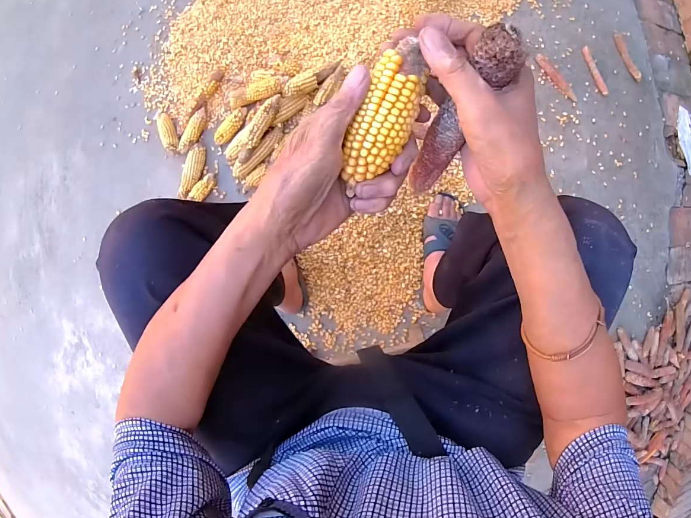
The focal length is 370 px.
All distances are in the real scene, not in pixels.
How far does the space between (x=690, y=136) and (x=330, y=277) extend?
3.425 ft

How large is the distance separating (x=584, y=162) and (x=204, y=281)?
0.814 meters

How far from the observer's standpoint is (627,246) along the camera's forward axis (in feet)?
0.846

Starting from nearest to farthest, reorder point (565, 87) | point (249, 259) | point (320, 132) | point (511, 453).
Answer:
point (320, 132), point (249, 259), point (511, 453), point (565, 87)

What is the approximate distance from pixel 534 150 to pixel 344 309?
24.51 inches

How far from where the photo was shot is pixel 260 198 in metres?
0.231

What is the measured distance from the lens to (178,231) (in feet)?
0.999

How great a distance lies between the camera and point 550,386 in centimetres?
26.3

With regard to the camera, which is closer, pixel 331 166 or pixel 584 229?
pixel 331 166

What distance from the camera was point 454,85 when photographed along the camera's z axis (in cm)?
18.3

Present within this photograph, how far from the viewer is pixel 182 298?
25.9 centimetres

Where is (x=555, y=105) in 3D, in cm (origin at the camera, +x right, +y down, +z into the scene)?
(45.8, -35.5, 67.1)

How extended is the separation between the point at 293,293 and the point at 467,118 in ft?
1.863

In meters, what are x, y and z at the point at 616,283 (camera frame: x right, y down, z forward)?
(0.237, 0.022, 0.258)

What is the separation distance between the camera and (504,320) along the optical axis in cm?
33.6

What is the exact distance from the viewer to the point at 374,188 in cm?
24.1

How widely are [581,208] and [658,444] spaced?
1.068 m

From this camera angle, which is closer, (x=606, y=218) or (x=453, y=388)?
(x=606, y=218)

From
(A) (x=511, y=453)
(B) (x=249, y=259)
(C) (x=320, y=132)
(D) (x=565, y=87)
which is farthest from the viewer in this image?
(D) (x=565, y=87)

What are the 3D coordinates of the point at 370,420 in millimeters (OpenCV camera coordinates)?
(21, 167, 353)

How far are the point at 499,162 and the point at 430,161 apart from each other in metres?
0.079

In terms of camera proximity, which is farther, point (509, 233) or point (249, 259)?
point (249, 259)

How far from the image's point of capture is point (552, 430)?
271mm
